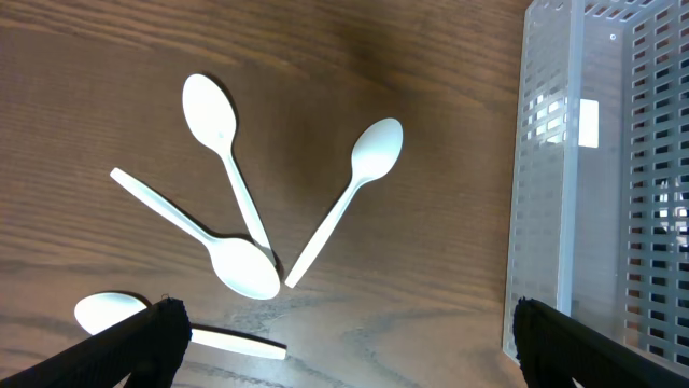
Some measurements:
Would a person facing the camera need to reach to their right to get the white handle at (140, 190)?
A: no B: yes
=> B
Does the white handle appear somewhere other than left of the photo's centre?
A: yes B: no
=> B
